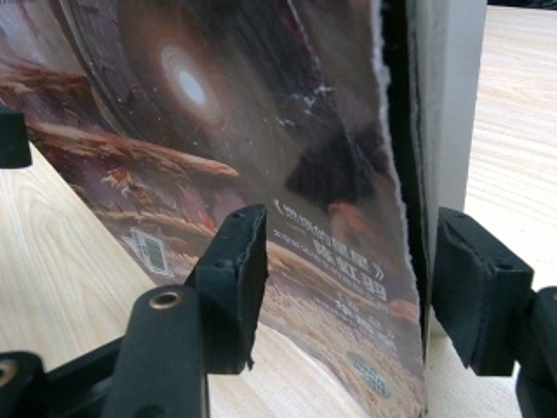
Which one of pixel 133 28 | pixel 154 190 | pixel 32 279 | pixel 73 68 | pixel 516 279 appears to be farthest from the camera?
pixel 32 279

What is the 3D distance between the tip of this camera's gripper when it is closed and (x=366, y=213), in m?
0.02

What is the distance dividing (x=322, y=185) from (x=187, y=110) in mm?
39

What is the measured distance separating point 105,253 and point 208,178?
21.4 cm

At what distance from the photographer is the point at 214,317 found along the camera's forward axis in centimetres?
7.3

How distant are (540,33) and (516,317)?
42.5 cm

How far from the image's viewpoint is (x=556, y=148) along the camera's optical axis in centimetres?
25.5

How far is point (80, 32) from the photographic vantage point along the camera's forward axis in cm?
10.5

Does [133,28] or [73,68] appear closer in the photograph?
[133,28]

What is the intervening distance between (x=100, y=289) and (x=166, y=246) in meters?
0.10

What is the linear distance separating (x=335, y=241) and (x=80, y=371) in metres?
0.07

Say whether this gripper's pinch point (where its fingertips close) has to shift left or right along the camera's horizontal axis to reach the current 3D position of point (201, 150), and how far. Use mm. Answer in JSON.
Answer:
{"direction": "left", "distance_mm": 41}

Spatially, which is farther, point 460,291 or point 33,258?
point 33,258

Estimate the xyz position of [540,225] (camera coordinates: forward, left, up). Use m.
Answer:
(0.217, -0.160, -0.010)

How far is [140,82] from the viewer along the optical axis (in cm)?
10.4

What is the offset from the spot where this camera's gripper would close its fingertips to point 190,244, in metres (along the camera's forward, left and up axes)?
(0.080, 0.062, -0.011)

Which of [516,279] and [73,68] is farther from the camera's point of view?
[73,68]

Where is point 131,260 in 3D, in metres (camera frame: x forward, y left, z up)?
(0.291, 0.108, -0.038)

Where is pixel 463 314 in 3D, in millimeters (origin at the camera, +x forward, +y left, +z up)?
(76, -39, -22)

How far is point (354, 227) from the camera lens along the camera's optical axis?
0.319ft

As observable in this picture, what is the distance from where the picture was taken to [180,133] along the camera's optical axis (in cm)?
11.2

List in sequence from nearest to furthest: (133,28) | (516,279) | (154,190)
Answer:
(516,279), (133,28), (154,190)

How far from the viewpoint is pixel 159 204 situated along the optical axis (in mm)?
183

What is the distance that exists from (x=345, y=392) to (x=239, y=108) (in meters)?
0.16

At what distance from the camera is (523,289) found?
66 millimetres

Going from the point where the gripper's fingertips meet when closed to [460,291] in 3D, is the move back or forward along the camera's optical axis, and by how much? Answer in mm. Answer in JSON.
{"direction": "back", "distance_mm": 35}

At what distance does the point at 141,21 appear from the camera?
3.39 inches
